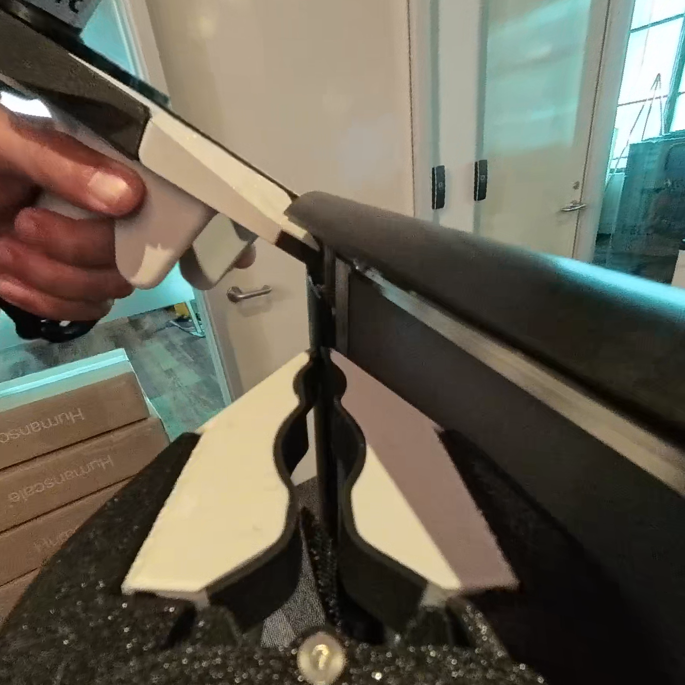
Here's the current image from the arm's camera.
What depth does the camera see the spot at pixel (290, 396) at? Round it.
0.11 m.
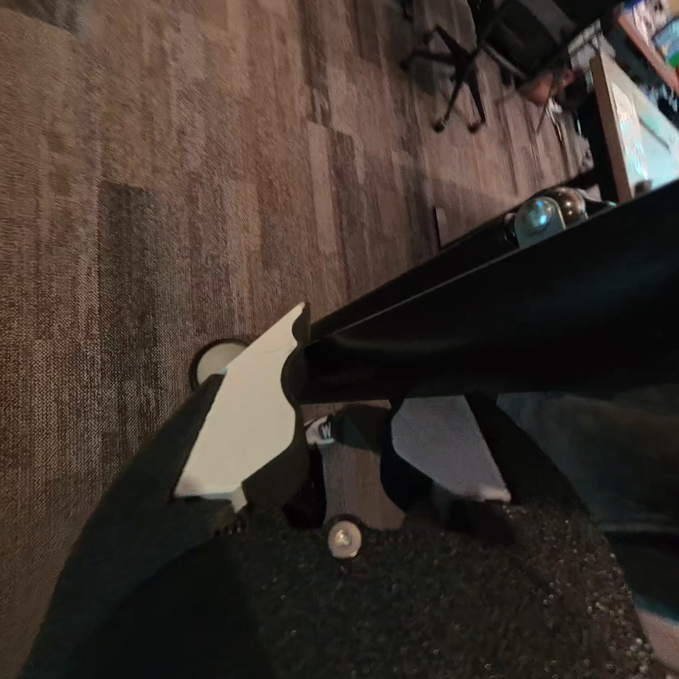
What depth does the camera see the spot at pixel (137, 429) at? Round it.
0.93 m.
